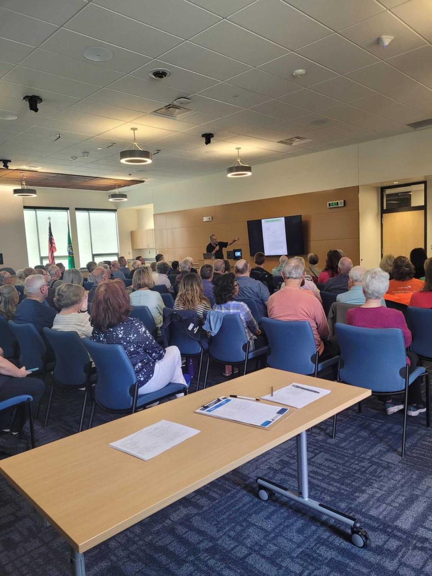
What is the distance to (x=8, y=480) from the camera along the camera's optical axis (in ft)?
4.68

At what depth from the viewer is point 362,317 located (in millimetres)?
3221

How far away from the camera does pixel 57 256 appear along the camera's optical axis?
15289 millimetres

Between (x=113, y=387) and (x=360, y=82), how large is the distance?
5.38m

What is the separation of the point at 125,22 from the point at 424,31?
3.16 meters

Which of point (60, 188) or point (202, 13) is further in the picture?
point (60, 188)

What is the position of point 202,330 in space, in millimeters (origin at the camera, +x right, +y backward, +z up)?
(-136, -4172, -421)

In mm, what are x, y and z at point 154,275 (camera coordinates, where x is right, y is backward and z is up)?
(-1042, -7102, 208)

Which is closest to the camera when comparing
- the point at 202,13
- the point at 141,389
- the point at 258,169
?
the point at 141,389

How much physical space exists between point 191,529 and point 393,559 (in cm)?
104

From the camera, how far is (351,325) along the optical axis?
128 inches

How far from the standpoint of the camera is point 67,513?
121 centimetres

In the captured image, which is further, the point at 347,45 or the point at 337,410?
the point at 347,45

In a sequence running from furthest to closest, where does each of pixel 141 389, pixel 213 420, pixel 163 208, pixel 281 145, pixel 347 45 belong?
pixel 163 208
pixel 281 145
pixel 347 45
pixel 141 389
pixel 213 420

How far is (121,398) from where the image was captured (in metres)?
2.96

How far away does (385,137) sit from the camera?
918cm

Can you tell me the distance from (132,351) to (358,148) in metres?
8.53

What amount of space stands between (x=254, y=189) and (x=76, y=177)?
16.7ft

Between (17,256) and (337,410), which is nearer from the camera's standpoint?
(337,410)

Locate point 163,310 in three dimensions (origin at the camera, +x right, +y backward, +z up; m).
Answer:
(-0.56, -4.50, -0.24)

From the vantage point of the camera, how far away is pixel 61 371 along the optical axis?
144 inches

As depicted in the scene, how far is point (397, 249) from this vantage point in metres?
10.5

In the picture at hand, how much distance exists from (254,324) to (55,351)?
189cm
